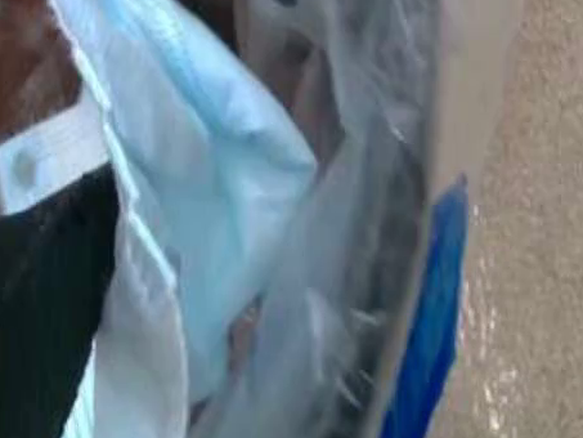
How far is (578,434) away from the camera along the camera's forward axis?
35.0 cm

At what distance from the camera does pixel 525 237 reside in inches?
14.66

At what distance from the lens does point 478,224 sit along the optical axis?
1.254 ft

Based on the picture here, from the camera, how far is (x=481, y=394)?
368mm
